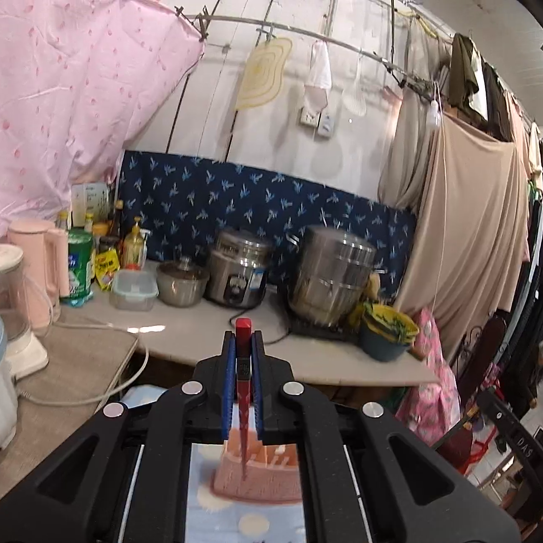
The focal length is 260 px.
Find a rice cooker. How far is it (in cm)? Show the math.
Position in the image: (237, 267)
Opposite edges: (208, 265), (267, 274)
Apparent span = √((267 - 208)² + (274 - 265)²) = 60 px
Actual span ≈ 21.3 cm
Depth = focal length · actual span / apparent span = 260 · 21.3 / 60 = 92.3 cm
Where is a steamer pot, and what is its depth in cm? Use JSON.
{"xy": [332, 275], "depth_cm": 80.0}
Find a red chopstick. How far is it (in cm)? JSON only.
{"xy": [243, 334], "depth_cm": 11.9}
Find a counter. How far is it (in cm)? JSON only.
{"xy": [200, 329], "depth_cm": 75.9}
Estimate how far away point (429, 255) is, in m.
1.02
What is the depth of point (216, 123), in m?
1.07
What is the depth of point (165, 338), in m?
0.67
